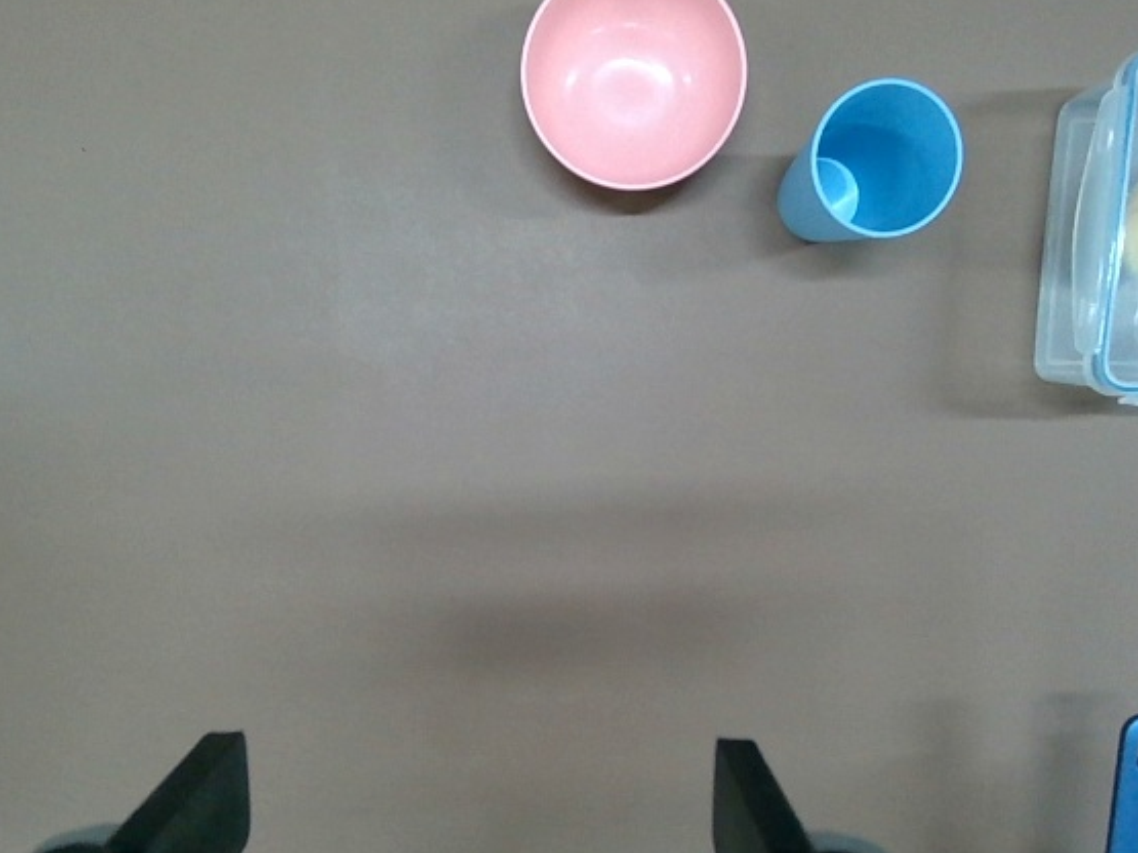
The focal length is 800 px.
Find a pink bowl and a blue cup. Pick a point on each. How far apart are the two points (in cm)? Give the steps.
Pink bowl: at (632, 54), depth ≈ 50.8 cm
Blue cup: at (878, 167), depth ≈ 50.3 cm
Gap across the image ≈ 17.3 cm
Depth gap = 50.8 − 50.3 = 0.5 cm
Distance = √(gap across the image² + depth gap²) = √(17.3² + 0.5²) = 17.3 cm
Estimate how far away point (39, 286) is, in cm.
53.5
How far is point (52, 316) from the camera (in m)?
0.54
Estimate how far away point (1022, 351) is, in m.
0.55
